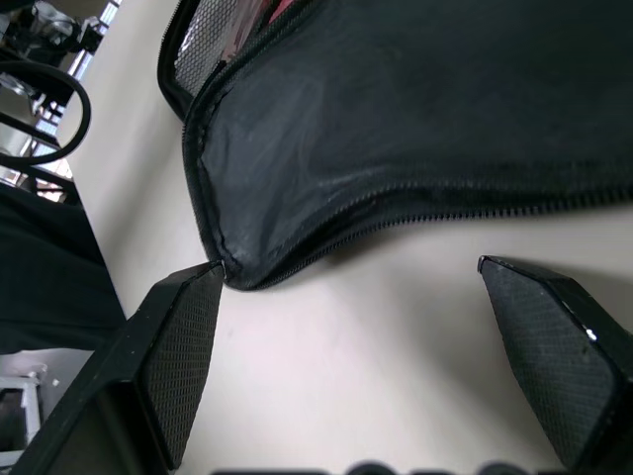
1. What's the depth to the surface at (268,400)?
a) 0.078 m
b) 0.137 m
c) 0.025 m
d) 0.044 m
b
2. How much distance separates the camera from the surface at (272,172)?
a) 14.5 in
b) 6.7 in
b
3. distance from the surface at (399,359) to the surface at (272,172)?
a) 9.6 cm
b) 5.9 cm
a
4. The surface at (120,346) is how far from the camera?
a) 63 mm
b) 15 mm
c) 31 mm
a
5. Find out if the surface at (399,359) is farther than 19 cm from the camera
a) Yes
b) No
b
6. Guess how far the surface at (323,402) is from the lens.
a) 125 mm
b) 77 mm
a
